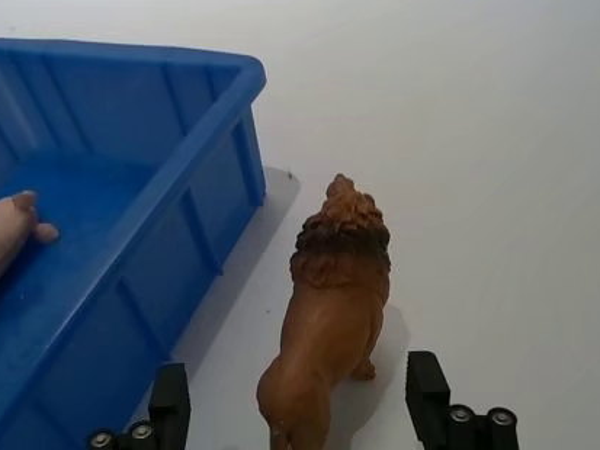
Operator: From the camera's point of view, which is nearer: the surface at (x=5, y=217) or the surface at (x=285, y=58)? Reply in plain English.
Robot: In the comparison between the surface at (x=5, y=217) and the surface at (x=285, y=58), the closer to the camera is the surface at (x=5, y=217).
